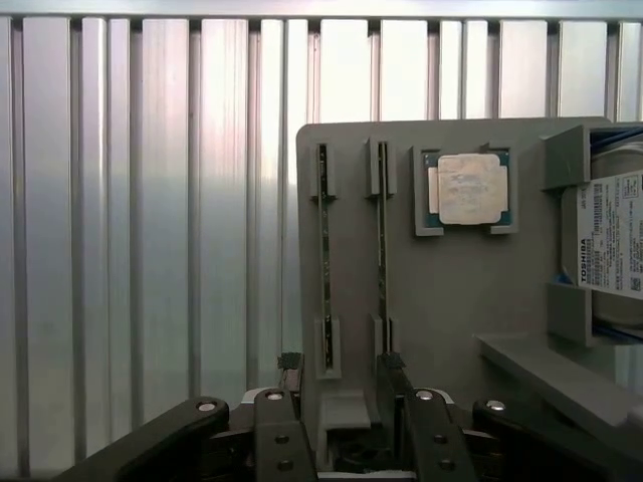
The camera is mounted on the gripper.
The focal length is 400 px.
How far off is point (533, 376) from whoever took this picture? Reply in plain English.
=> The camera sees point (533, 376) at a depth of 19.6cm.
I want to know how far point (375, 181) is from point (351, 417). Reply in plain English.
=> The segment joining point (375, 181) and point (351, 417) has a length of 14.0cm.
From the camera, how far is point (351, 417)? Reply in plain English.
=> The camera sees point (351, 417) at a depth of 23.2cm.
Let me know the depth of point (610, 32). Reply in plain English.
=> The image puts point (610, 32) at a depth of 26.5cm.
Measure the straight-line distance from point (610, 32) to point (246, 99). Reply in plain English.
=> The segment joining point (610, 32) and point (246, 99) has a length of 25.0cm.
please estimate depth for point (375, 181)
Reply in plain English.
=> Looking through the camera, point (375, 181) is about 23.7cm away.
